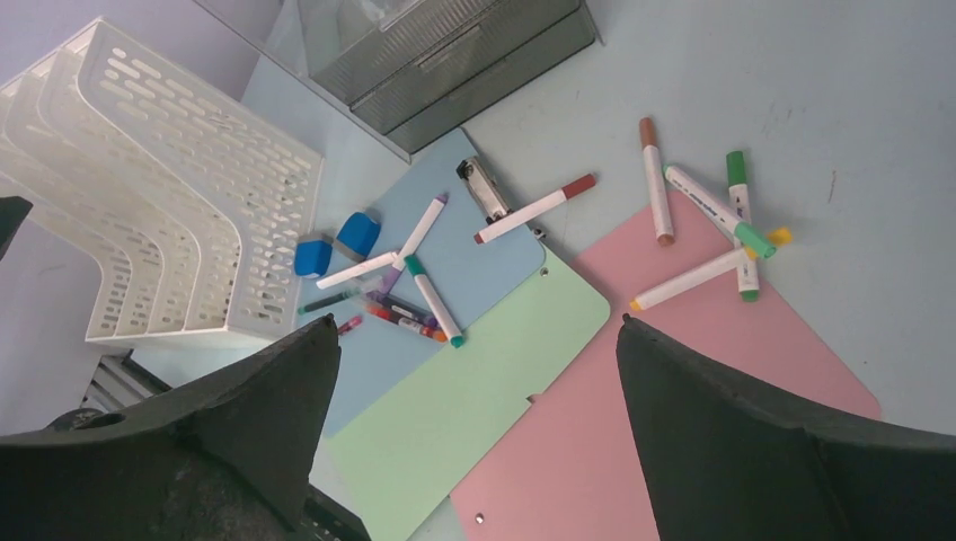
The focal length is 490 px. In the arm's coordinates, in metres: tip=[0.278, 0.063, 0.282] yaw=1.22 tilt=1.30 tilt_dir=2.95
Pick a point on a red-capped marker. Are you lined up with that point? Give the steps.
Red-capped marker: at (582, 185)
Spot straight below the gripper: (651, 401)
Gap right in the image ≈ -0.036 m
Gap up in the image ≈ 0.192 m
Image right, in the arm's axes = (cos(yaw), sin(yaw)) = (cos(1.22), sin(1.22)) = (0.344, 0.939)
Image up, in the arm's axes = (-sin(yaw), cos(yaw)) = (-0.939, 0.344)
Move = gap right · image right + gap up · image up = -0.036 · (0.344, 0.939) + 0.192 · (-0.939, 0.344) = (-0.193, 0.032) m
New position = tip + move = (0.278, 0.063) + (-0.193, 0.032) = (0.085, 0.095) m
Length of the move = √((-0.193)² + 0.032²) = 0.196 m
Lined up (within 0.02 m)? 0.196 ≥ 0.02, so no
